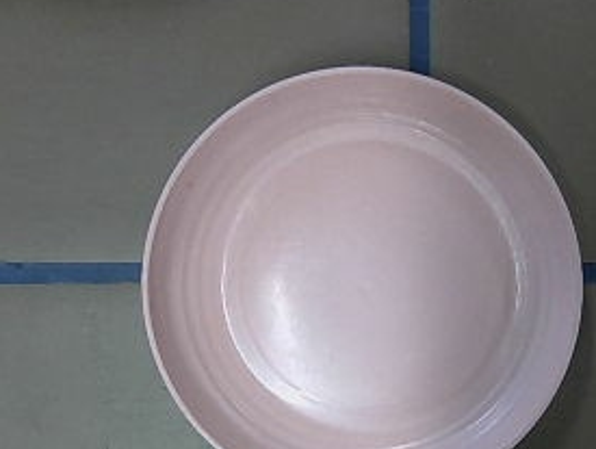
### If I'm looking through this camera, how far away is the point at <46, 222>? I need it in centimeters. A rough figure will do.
Approximately 50 cm.

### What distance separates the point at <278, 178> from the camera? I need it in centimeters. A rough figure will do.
Approximately 48 cm.

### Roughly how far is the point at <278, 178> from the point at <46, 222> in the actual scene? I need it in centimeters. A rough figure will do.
Approximately 11 cm.

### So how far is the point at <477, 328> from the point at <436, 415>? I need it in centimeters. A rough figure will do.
Approximately 5 cm.

